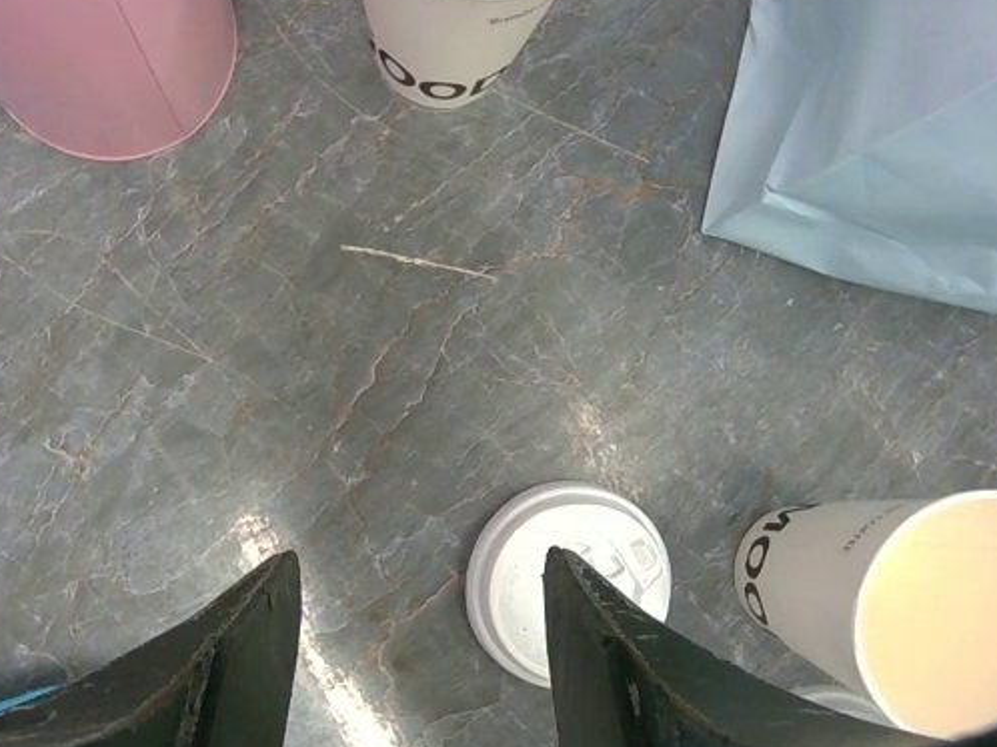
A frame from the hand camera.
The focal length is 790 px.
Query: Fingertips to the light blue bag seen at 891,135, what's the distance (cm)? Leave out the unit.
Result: 21.0
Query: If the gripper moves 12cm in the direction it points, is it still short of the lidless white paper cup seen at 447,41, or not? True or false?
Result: True.
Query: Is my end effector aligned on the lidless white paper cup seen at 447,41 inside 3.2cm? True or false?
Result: True.
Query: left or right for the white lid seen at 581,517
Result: right
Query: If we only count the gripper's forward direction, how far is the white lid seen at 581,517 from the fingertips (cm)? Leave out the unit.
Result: 11.3
